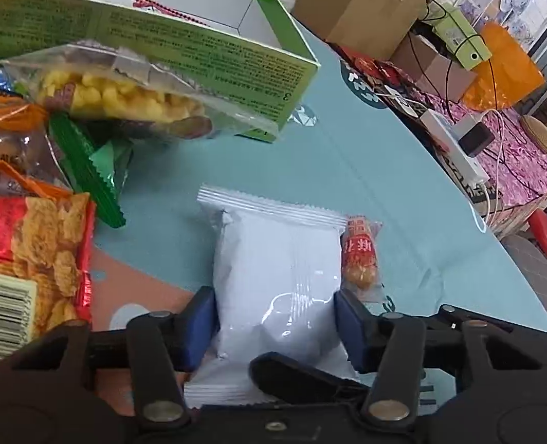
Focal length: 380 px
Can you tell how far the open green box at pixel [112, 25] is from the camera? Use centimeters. 16.8 centimeters
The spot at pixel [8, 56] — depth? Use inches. 6.4 inches
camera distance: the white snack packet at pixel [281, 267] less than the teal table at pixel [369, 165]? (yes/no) yes
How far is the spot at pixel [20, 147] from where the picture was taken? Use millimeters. 118 millimeters
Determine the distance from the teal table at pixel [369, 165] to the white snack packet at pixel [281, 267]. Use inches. 7.6 inches
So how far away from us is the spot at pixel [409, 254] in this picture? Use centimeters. 25.4 centimeters
